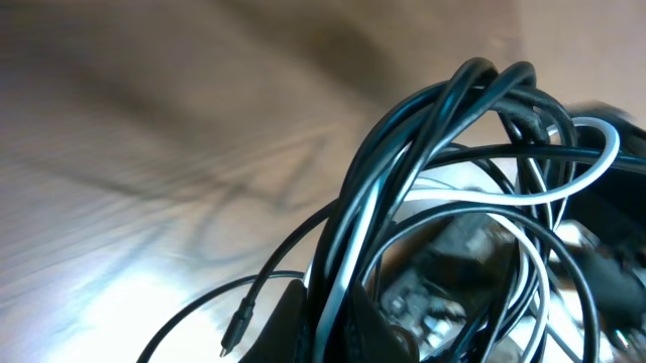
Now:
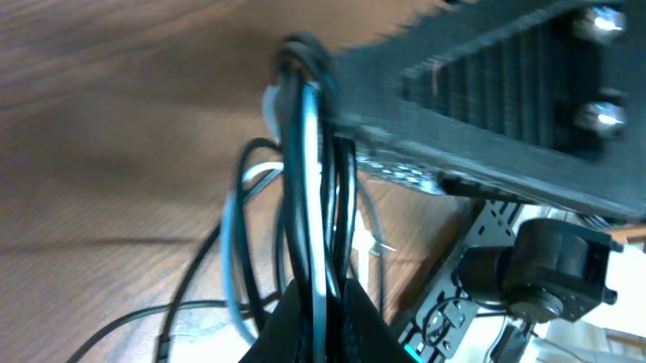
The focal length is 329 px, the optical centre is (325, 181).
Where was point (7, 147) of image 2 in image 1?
[70, 24]
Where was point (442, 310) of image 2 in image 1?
[404, 296]
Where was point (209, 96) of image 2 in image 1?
[268, 45]
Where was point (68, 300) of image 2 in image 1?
[93, 198]
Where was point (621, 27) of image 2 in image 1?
out of view
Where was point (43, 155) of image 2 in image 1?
[103, 46]
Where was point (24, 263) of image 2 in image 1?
[60, 148]
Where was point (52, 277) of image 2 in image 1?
[84, 171]
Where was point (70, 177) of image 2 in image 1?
[123, 77]
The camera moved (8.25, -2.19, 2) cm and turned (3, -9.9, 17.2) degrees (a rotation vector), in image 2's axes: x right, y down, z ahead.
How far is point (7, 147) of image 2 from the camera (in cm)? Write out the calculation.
In image 1: (70, 24)
Lens distortion: small
Without the rotation = (70, 24) rotated by (-3, 9.9, -17.2) degrees = (127, 124)
Parallax in x = 127 - 7 = 120 px
Pixels from centre = 127 - 325 = -198 px
Depth = (focal length * move right - pixels from centre * move ahead) / parallax = (329 * 8.25 - (-198) * 2) / 120 = (2714.25 - (-396)) / 120 = 3110.25 / 120 = 25.9 cm
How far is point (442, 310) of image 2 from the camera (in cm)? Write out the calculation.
In image 1: (404, 296)
Lens distortion: small
Without the rotation = (404, 296) rotated by (-3, 9.9, -17.2) degrees = (506, 284)
Parallax in x = 506 - 442 = 64 px
Pixels from centre = 506 - 325 = 181 px
Depth = (focal length * move right - pixels from centre * move ahead) / parallax = (329 * 8.25 - 181 * 2) / 64 = (2714.25 - 362) / 64 = 2352.25 / 64 = 36.8 cm
